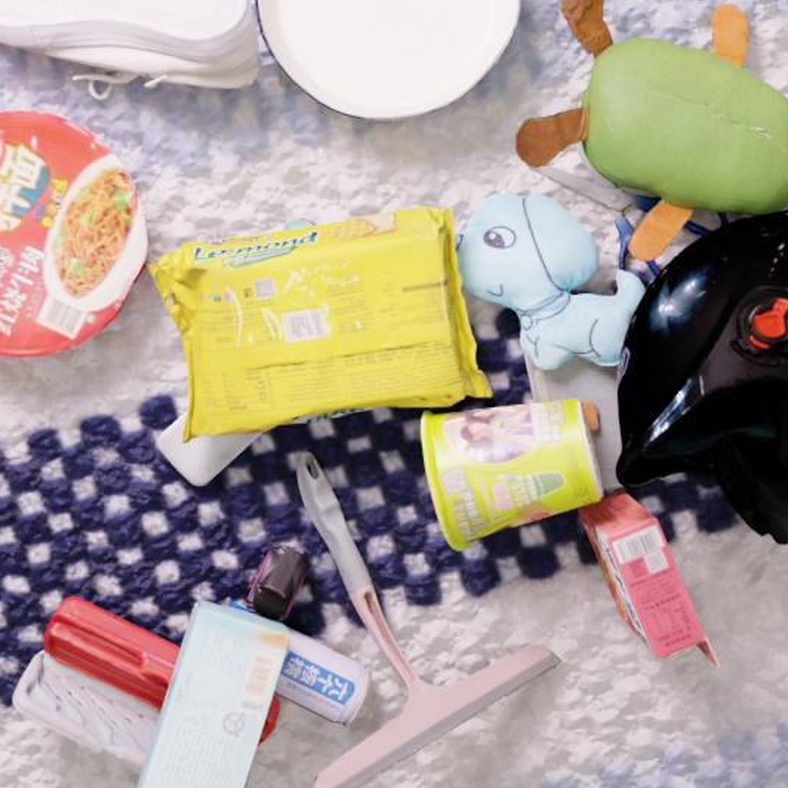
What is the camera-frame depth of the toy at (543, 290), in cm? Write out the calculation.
Edge pixels: (470, 217), (620, 359)
Real size parallel to the image plane ~ 16.5 cm
Size in the image = sqrt((620 - 470)**2 + (359 - 217)**2) = 207 px
Focal length ~ 1360 px
Distance = focal length * real size / size in the image = 1360 * 16.5 / 207 = 108.4 cm
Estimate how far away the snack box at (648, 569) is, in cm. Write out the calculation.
Edge pixels: (608, 494), (675, 654)
Real size parallel to the image plane ~ 13.7 cm
Size in the image = sqrt((675 - 608)**2 + (654 - 494)**2) = 173 px
Distance = focal length * real size / size in the image = 1360 * 13.7 / 173 = 107.7 cm
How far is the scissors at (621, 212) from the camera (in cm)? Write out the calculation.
Edge pixels: (532, 168), (710, 231)
Real size parallel to the image plane ~ 15.3 cm
Size in the image = sqrt((710 - 532)**2 + (231 - 168)**2) = 189 px
Distance = focal length * real size / size in the image = 1360 * 15.3 / 189 = 110.1 cm
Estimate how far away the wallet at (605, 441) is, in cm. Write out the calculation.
Edge pixels: (606, 367), (606, 494)
Real size parallel to the image plane ~ 10.3 cm
Size in the image = 494 - 367 = 127 px
Distance = focal length * real size / size in the image = 1360 * 10.3 / 127 = 110.3 cm
